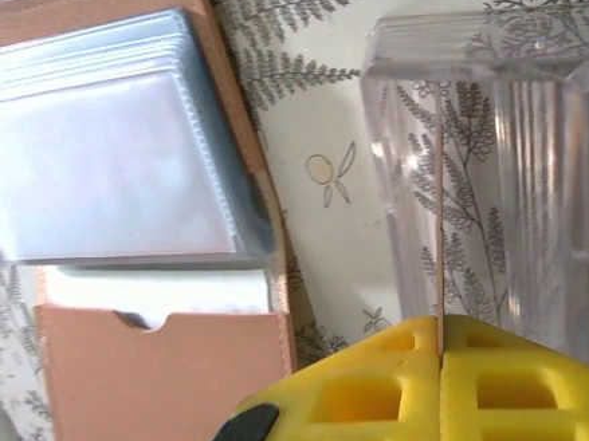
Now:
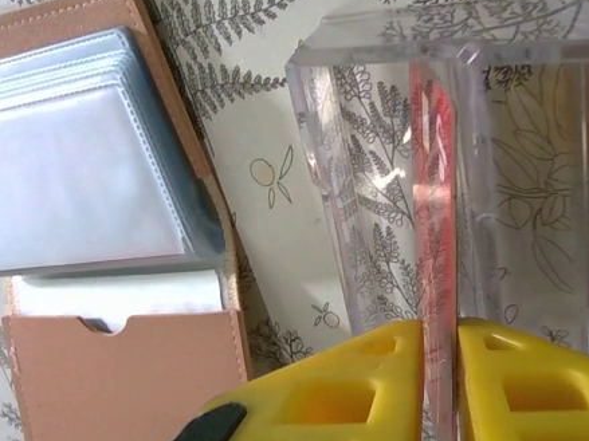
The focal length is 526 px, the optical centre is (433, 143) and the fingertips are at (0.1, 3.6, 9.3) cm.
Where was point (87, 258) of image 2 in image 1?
[128, 251]
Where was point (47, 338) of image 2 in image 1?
[81, 330]
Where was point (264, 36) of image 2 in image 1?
[334, 24]
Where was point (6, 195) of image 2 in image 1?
[45, 181]
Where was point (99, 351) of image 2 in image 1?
[136, 348]
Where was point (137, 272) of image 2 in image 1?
[180, 268]
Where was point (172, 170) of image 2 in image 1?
[226, 164]
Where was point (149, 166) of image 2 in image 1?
[202, 159]
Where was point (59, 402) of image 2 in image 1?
[91, 397]
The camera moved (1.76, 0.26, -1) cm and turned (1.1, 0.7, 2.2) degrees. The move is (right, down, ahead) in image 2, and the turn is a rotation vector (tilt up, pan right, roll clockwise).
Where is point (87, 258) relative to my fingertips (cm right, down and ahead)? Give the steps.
In image 1: (128, 251)
Lens distortion: small
Corrected for the turn = (128, 251) rotated by (-1.1, -0.7, -2.2) degrees = (123, 274)
Parallax in x = 123 - 87 = 36 px
Pixels from centre = 123 - 433 = -310 px
Depth = (focal length * move right - pixels from centre * move ahead) / parallax = (526 * 1.76 - (-310) * (-1)) / 36 = (925.76 - 310) / 36 = 615.76 / 36 = 17.1 cm
Right of the camera ≈ -11.4 cm
Down from the camera ≈ 3.8 cm
Offset = (right, down, depth) - fingertips = (-11.4, 3.8, 17.1) - (0.1, 3.6, 9.3) = (-11.5, 0.2, 7.8) cm
Between the fingers? no
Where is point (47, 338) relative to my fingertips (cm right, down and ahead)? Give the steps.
In image 1: (81, 330)
Lens distortion: small
Corrected for the turn = (81, 330) rotated by (-1.1, -0.7, -2.2) degrees = (77, 357)
Parallax in x = 77 - 47 = 30 px
Pixels from centre = 77 - 433 = -356 px
Depth = (focal length * move right - pixels from centre * move ahead) / parallax = (526 * 1.76 - (-356) * (-1)) / 30 = (925.76 - 356) / 30 = 569.76 / 30 = 19.0 cm
Right of the camera ≈ -14.2 cm
Down from the camera ≈ 7.2 cm
Offset = (right, down, depth) - fingertips = (-14.2, 7.2, 19.0) - (0.1, 3.6, 9.3) = (-14.3, 3.6, 9.7) cm
Between the fingers? no
